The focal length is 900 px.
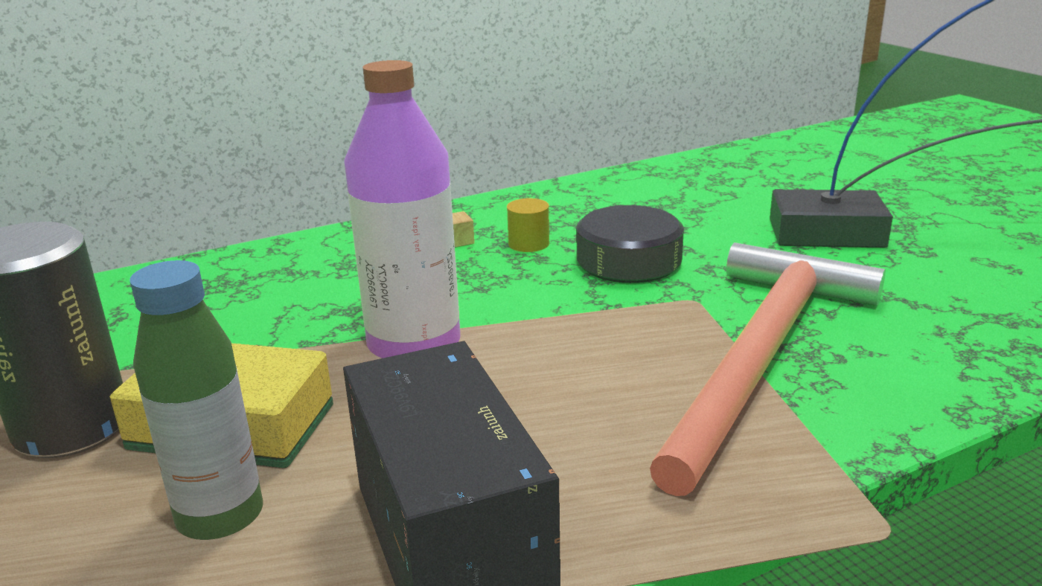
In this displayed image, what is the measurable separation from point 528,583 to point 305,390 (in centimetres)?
19.3

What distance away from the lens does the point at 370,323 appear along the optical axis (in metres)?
0.597

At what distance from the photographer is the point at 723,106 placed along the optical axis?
3.984 feet

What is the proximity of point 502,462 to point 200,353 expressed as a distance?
150 millimetres

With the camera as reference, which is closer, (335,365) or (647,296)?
(335,365)

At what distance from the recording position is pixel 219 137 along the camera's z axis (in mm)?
920

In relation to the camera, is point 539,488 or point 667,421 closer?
point 539,488

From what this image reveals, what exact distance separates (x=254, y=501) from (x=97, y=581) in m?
0.079

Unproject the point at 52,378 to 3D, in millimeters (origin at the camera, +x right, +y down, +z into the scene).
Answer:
(-255, 46, 489)

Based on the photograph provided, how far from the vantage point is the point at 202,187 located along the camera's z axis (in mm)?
932

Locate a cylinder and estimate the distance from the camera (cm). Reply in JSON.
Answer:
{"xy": [528, 224], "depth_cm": 74.2}

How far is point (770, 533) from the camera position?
17.35 inches

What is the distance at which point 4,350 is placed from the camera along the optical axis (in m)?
0.477

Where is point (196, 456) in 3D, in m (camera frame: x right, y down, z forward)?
(-0.154, 0.078, 0.426)

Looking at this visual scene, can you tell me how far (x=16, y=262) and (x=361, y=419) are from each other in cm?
20.4

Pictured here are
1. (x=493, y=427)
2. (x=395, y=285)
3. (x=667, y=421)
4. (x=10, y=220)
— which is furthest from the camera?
(x=10, y=220)

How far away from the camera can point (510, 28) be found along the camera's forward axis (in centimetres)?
102.4

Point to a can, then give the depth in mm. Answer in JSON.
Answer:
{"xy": [53, 343], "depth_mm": 483}

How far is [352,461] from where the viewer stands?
1.648ft
